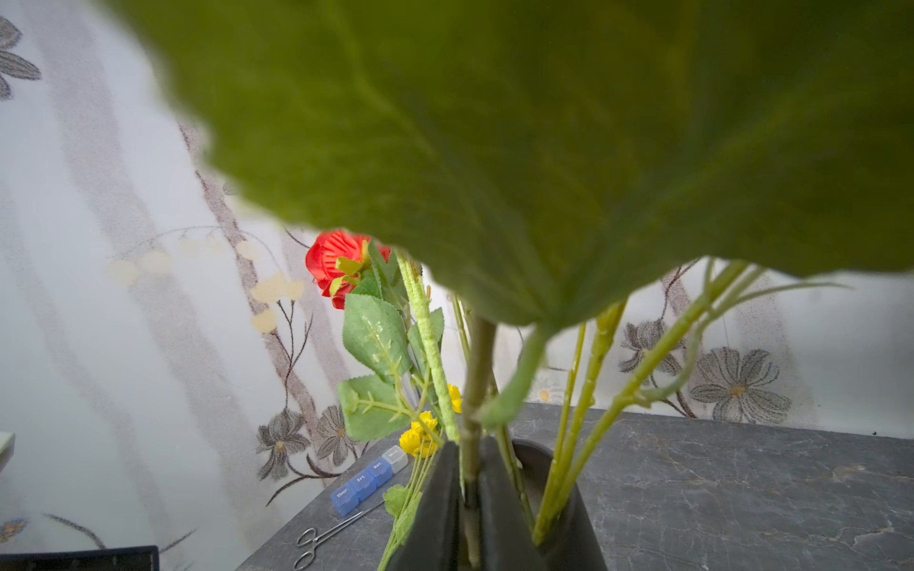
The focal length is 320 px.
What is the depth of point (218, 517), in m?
0.478
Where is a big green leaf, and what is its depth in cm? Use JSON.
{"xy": [376, 415], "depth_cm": 18.0}
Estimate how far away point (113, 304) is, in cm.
43.2
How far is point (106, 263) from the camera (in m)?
0.434
